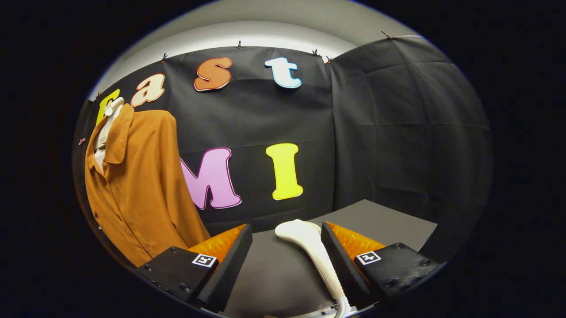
Question: Work out which of the dark table located at (380, 225) and the white garment steamer located at (309, 247) is closer to the camera.
Answer: white garment steamer

Question: What's the distance to the spot at pixel (170, 143) from the camera position, in cm? Digits only.
Answer: 20.6

Question: How far does the spot at pixel (327, 150) lie from the point of view of this shot, in cm? Digits only.
Answer: 86.8

